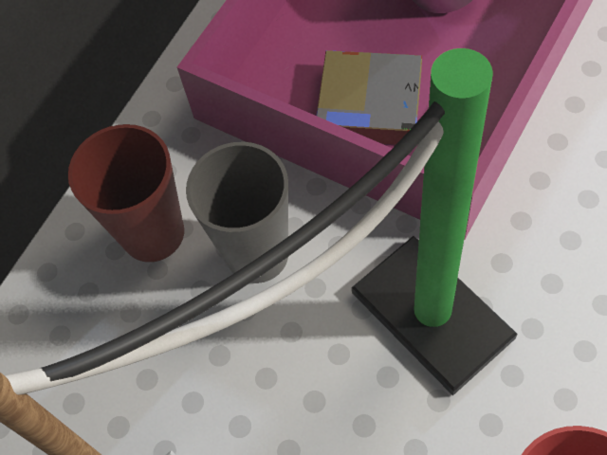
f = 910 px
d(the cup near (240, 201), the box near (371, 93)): 6.0 inches
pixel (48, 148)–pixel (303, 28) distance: 12.5 inches
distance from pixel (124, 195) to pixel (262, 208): 4.5 inches
